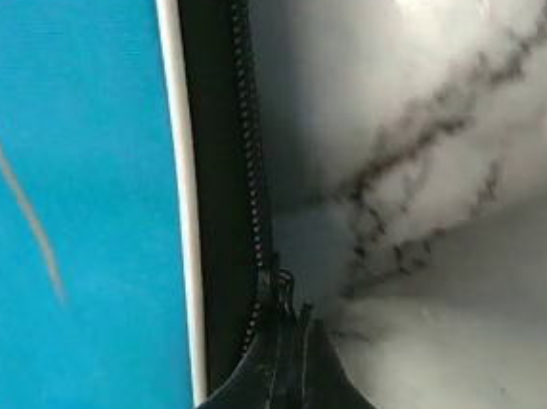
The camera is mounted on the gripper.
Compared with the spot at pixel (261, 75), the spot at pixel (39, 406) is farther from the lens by 8 centimeters.
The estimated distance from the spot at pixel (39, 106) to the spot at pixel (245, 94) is 5 centimeters.
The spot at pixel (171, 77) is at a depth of 13 centimeters.
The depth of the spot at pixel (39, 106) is 16 centimeters.
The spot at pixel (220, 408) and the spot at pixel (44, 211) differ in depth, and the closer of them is the spot at pixel (220, 408).
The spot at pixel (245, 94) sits 14 centimeters from the camera.
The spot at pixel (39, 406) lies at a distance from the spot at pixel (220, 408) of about 14 centimeters.
